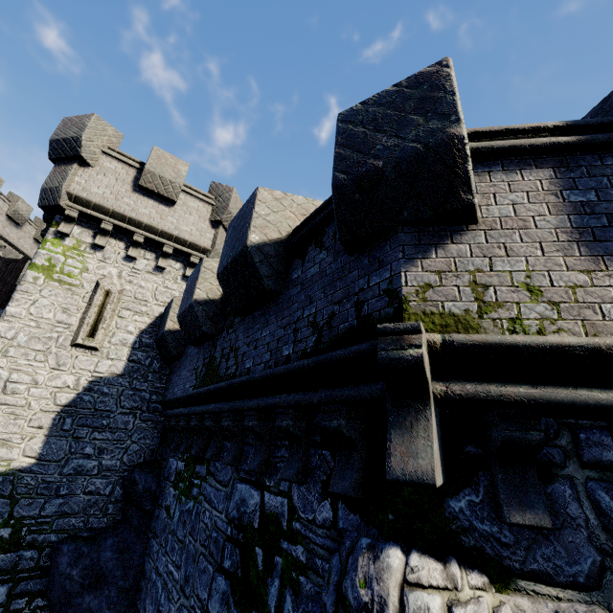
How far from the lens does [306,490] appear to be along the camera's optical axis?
3.75 meters

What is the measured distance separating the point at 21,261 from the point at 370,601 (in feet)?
48.5

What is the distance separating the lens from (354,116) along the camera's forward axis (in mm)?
3719

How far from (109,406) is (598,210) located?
37.6 feet

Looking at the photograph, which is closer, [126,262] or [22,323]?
[22,323]

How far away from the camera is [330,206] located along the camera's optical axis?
4.21m

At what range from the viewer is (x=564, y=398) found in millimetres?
2289

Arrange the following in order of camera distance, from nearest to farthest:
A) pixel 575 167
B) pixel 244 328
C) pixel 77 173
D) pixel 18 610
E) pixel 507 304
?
pixel 507 304 < pixel 575 167 < pixel 244 328 < pixel 18 610 < pixel 77 173

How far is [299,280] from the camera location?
4.52 metres

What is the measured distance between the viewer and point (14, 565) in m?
7.32

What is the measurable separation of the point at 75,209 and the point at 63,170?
1.44 m

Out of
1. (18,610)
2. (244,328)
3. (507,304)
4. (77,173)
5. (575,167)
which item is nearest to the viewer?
(507,304)

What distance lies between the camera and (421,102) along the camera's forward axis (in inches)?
126

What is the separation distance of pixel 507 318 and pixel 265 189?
4250 millimetres

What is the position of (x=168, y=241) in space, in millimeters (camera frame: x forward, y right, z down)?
(11398, -5147, -2404)

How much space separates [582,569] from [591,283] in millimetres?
2211

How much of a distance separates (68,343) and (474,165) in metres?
11.0

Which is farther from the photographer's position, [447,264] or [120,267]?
[120,267]

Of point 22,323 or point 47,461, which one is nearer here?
point 47,461

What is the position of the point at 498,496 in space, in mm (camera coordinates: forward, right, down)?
(2492, 1562, 1546)

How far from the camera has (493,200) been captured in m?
3.02

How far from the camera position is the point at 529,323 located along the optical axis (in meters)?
2.47

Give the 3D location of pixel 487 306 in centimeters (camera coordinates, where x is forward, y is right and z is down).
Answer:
(258, 152, 0)
